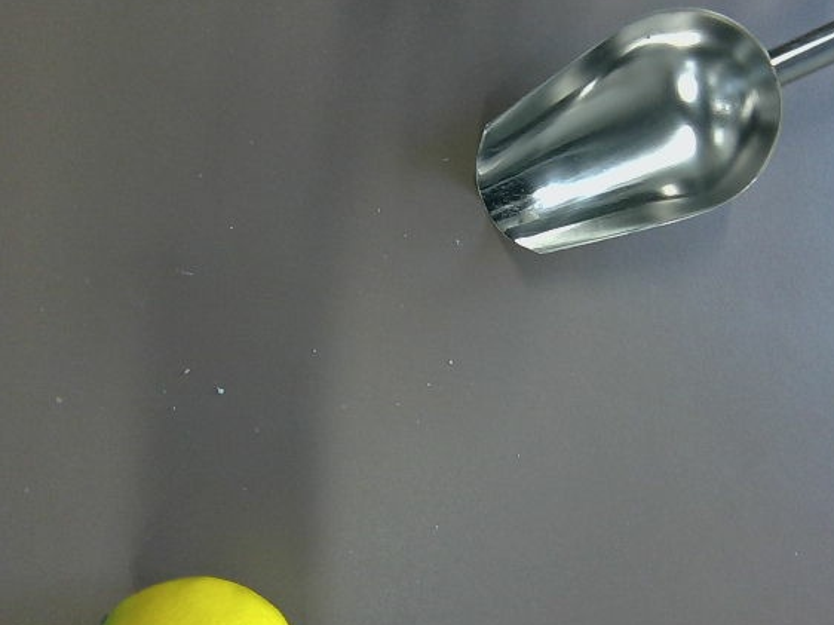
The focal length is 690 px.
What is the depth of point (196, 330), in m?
0.35
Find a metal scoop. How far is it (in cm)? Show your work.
Position in the image: (658, 125)
Edge pixels: (665, 12), (763, 163)
Apparent size = √((763 − 665)² + (163 − 12)²) = 180 px
True size ≈ 8.6 cm
Distance from the camera = focal length × true size ÷ apparent size = 690 × 8.6 ÷ 180 = 33.0 cm
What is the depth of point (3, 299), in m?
0.34
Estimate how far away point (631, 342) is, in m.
0.37
